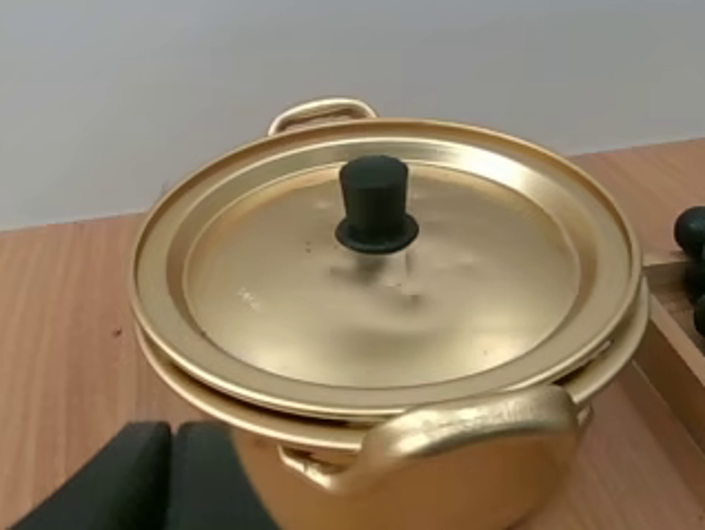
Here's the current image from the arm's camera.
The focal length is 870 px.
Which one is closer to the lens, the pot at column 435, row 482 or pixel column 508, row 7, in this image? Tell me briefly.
Looks like the pot at column 435, row 482.
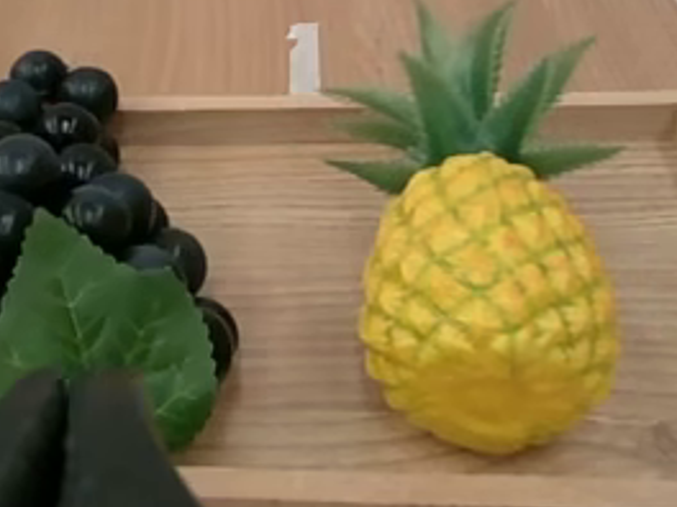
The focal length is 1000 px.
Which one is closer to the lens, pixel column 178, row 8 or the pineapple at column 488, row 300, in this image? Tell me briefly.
Looks like the pineapple at column 488, row 300.
